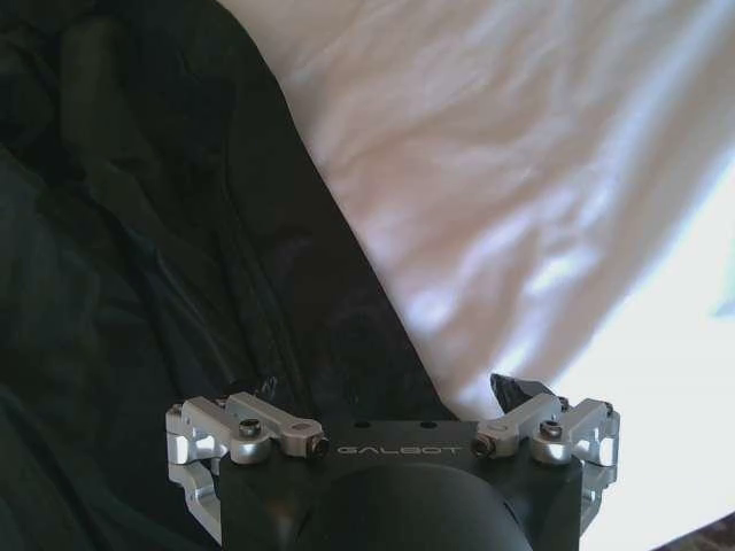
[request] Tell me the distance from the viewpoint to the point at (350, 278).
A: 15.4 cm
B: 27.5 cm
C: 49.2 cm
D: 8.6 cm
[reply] B
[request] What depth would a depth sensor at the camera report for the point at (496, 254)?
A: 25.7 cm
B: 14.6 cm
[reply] A
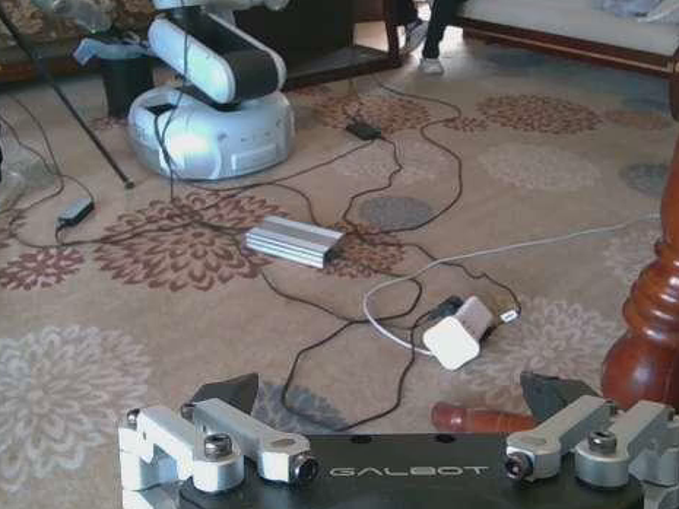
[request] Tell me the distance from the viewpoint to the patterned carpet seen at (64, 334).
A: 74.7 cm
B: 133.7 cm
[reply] B
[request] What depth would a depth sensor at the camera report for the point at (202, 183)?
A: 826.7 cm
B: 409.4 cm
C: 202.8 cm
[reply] C
